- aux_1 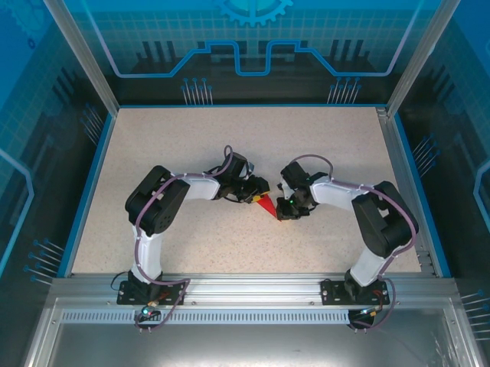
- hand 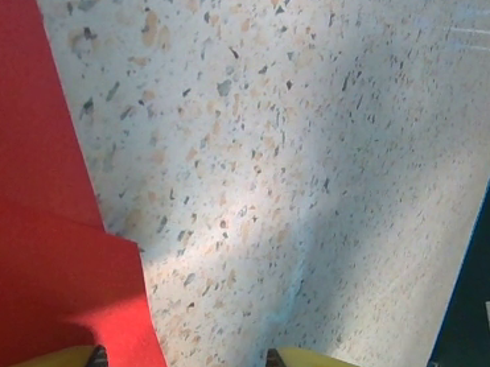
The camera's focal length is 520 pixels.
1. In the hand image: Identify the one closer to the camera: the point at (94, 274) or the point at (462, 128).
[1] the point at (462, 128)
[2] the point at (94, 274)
2
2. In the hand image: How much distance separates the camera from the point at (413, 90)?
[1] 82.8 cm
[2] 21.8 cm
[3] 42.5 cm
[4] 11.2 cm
2
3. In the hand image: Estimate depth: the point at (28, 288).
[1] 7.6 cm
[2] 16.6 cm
1
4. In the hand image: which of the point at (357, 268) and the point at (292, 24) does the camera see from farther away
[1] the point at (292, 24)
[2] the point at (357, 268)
2
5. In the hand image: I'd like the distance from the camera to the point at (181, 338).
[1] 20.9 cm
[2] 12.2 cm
2
